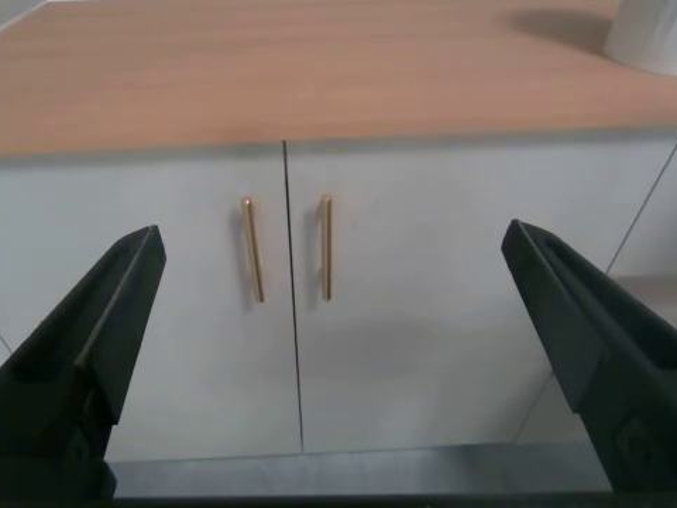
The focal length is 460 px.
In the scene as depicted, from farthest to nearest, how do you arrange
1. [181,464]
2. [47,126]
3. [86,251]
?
[181,464]
[86,251]
[47,126]

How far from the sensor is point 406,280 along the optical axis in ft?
1.796

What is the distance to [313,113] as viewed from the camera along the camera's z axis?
1.348ft

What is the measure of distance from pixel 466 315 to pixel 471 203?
0.591 feet

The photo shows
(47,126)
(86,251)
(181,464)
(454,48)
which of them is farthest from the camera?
(181,464)

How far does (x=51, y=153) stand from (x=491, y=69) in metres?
0.450

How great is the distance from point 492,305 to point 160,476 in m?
0.739

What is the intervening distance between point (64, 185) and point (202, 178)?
5.20 inches

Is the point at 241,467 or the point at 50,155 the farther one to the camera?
the point at 241,467

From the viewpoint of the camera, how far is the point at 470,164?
0.445 metres

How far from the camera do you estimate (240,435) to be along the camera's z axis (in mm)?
765

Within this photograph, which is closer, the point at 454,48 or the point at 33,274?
the point at 33,274

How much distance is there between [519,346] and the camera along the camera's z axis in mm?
663

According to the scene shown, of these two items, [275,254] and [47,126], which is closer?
[47,126]

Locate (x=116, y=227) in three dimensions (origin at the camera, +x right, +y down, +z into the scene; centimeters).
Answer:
(-22.8, -2.7, 45.5)

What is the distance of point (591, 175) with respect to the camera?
0.472 meters

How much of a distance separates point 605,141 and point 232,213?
14.17 inches

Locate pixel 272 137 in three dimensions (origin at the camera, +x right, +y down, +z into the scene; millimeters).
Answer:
(-58, -101, 398)

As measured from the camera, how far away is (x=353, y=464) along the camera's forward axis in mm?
931

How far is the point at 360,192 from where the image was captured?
1.492ft

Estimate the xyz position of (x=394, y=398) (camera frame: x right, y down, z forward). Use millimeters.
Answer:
(86, 227, 727)

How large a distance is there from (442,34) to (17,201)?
0.552 metres

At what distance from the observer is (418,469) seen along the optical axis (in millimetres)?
933
